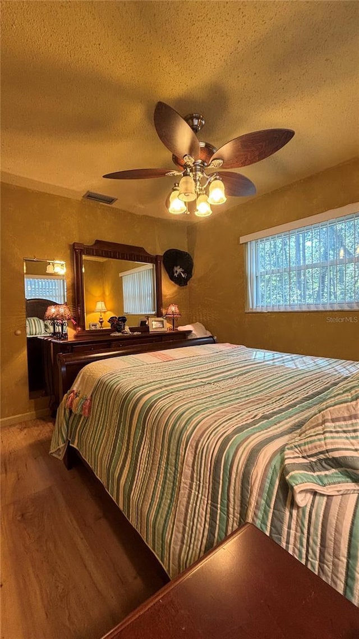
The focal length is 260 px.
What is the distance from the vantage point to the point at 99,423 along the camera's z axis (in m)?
1.49

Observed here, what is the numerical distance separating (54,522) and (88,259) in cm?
250

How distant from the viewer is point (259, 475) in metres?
0.75

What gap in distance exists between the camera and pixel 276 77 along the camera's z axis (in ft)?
5.01

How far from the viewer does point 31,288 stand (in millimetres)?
2809

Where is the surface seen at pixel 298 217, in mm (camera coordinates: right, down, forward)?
(1257, -1085, 2762)

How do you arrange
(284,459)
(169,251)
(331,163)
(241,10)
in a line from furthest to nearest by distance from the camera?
(169,251)
(331,163)
(241,10)
(284,459)

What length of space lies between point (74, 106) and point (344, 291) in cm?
265

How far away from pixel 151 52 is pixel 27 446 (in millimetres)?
2901

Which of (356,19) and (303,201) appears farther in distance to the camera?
(303,201)

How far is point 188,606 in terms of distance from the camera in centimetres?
48

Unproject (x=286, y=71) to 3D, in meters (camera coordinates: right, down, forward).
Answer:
(0.61, -1.41, 1.49)

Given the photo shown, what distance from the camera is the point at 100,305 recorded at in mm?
3178

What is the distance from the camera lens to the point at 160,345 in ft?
8.38

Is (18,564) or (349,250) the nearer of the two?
(18,564)

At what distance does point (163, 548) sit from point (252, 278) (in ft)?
9.12

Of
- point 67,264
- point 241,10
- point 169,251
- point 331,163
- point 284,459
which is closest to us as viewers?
point 284,459

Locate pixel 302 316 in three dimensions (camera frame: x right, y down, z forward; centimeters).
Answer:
(131, -3, 279)

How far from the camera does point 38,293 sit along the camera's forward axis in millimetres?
2848

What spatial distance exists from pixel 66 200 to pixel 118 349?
1.92 metres

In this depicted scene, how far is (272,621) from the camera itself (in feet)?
1.50

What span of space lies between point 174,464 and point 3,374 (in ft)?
7.93

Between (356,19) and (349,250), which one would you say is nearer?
(356,19)
